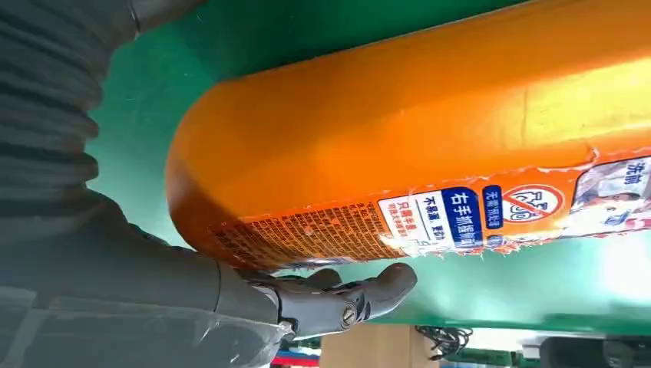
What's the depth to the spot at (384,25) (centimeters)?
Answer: 9.9
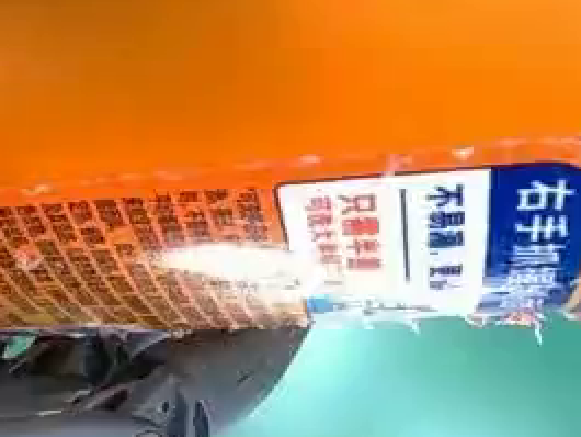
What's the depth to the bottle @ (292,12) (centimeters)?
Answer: 8.3
